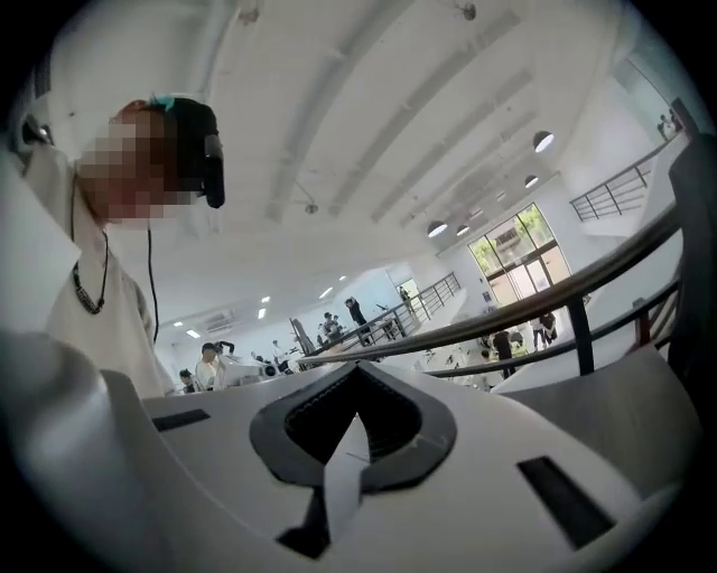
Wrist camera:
[request] Depth estimate for the point at (446, 176), please.
[reply] Roughly 3.98 m from the viewpoint.
[request] Depth estimate for the point at (335, 169), please.
[reply] Roughly 2.86 m from the viewpoint.
[request] Depth estimate for the point at (299, 209), please.
[reply] Roughly 3.15 m from the viewpoint.
[request] Depth estimate for the point at (336, 170), please.
[reply] Roughly 2.90 m from the viewpoint.
[request] Depth estimate for the point at (281, 254), please.
[reply] Roughly 3.03 m from the viewpoint.
